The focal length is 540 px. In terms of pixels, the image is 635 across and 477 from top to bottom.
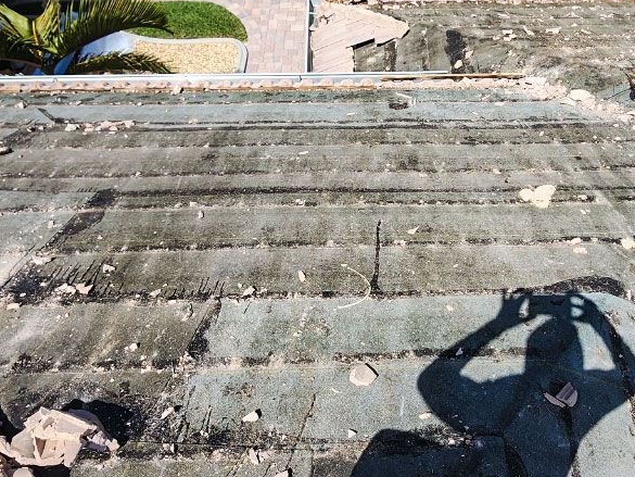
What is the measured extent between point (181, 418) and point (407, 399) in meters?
1.06

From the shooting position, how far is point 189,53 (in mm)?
12145

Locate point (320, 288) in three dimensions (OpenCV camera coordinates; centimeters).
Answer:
(3, 28, 303)

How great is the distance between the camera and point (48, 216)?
3756mm

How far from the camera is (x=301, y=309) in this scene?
2937 mm

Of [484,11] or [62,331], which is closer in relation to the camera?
[62,331]

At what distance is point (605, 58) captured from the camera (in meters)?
5.04

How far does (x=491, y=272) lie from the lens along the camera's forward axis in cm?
301

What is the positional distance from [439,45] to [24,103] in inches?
157

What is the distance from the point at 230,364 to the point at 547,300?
67.9 inches

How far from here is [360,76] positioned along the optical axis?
16.5 feet

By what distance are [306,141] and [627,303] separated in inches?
103

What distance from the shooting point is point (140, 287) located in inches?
126

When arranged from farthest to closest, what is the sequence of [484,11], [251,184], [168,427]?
[484,11], [251,184], [168,427]

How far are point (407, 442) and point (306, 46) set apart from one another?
4.94 metres

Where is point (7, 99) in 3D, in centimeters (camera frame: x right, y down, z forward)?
(-266, -120, 517)

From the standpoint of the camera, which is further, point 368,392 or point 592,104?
point 592,104

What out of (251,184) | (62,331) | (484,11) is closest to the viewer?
(62,331)

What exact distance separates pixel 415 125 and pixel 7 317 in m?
3.07

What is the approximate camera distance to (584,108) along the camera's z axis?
4.35 meters

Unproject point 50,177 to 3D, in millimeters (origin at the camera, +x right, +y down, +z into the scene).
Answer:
(-1862, -424, 4142)

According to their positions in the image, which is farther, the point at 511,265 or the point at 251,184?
the point at 251,184

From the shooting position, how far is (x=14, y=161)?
171 inches
